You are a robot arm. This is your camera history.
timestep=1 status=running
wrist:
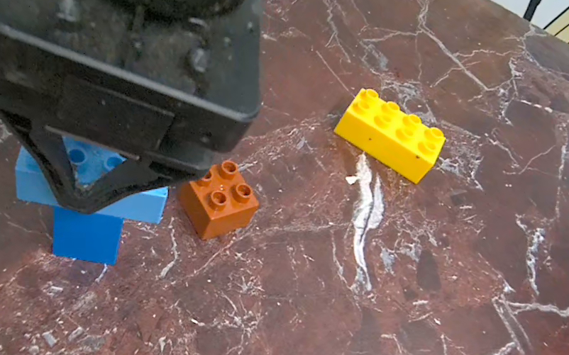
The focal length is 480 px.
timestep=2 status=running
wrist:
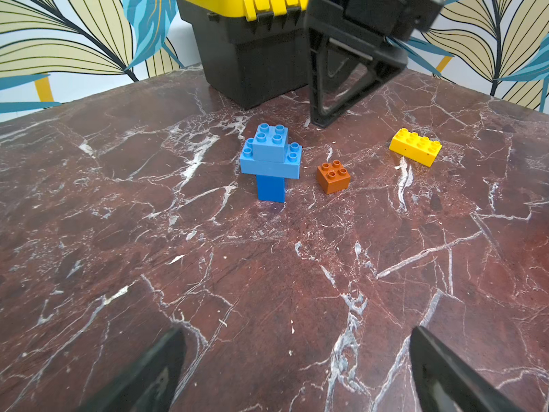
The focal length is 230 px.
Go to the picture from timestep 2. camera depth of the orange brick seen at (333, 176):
10.9in
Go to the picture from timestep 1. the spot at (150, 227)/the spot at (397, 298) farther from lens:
the spot at (397, 298)
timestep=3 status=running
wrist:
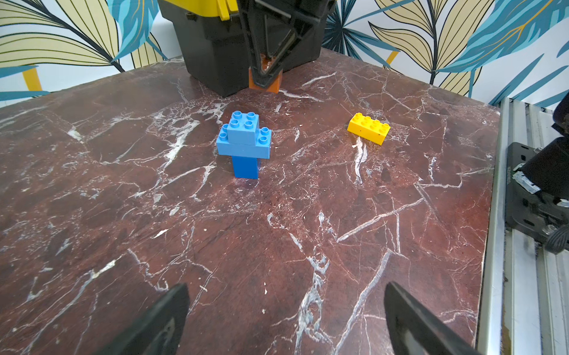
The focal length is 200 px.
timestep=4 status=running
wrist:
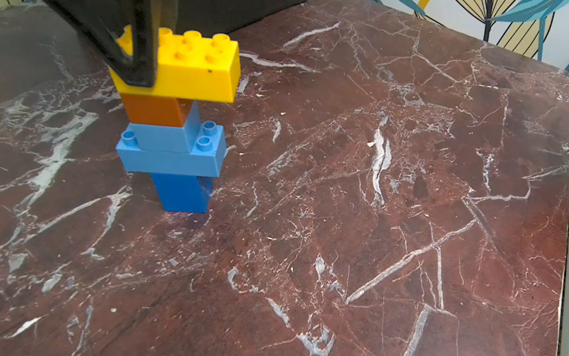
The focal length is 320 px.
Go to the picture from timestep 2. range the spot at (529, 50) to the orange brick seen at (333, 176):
21.0in
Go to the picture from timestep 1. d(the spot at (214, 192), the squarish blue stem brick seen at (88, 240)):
2.8in
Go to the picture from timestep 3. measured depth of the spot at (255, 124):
9.1in
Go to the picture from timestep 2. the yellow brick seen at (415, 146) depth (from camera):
12.4in
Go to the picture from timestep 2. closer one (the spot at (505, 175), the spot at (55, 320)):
the spot at (55, 320)
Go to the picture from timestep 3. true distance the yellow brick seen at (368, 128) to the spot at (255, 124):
8.3in
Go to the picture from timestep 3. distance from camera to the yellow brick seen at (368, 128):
13.5in
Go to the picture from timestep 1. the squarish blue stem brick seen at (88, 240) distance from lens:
8.3in
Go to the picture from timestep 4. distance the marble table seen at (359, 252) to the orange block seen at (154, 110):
6.6in
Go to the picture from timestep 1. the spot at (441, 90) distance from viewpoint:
17.7in
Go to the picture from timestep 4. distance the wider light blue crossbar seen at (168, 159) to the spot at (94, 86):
8.2in
